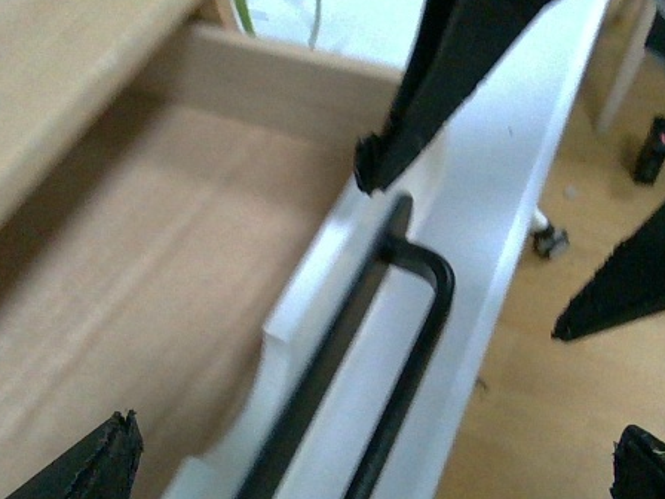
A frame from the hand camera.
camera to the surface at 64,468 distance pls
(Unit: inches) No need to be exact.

roughly 3 in

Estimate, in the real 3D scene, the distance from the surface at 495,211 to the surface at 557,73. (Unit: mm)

roughly 157 mm

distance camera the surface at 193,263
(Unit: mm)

roughly 278 mm

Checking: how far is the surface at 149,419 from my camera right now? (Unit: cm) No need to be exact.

roughly 24 cm

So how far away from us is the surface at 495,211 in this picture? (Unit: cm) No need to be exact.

roughly 43 cm

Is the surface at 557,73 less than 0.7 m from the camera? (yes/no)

yes

